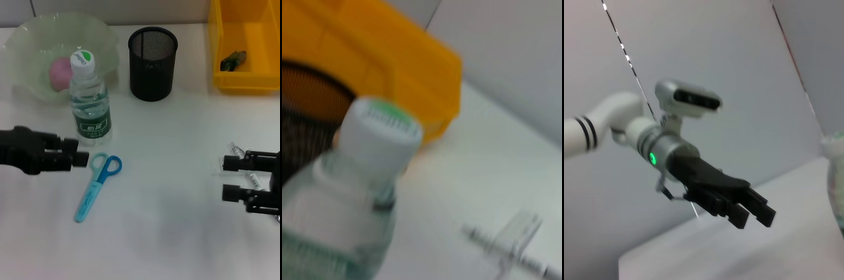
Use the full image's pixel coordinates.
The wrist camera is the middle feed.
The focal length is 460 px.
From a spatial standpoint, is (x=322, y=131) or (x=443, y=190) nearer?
(x=322, y=131)

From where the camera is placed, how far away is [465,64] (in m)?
0.89

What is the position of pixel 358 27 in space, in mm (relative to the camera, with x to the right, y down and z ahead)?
(-79, -142, 589)

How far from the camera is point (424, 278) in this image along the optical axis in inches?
14.75

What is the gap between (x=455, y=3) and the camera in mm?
869

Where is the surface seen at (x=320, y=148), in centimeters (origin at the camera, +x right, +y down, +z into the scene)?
(-7.0, 0.6, 32.3)

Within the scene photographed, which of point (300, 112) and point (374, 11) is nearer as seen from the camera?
point (300, 112)

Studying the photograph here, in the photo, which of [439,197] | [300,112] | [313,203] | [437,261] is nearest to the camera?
[313,203]

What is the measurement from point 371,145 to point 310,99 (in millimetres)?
212

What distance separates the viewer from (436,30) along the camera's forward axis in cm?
89.6

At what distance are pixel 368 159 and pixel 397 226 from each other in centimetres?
23.7

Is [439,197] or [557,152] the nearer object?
[439,197]

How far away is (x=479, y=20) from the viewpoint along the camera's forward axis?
855 mm

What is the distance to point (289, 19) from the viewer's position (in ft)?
1.59

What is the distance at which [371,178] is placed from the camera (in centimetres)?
19.2

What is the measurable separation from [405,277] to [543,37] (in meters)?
0.58

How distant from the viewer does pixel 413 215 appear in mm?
438

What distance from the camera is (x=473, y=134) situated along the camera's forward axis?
66.8 cm

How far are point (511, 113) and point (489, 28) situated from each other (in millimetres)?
163

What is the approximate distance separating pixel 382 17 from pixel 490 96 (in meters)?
0.36

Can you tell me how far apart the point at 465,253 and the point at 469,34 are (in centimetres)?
54.1

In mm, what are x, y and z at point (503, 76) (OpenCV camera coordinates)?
(154, -120, 860)

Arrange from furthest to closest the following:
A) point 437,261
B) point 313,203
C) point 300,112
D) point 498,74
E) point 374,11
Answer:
point 498,74
point 374,11
point 437,261
point 300,112
point 313,203
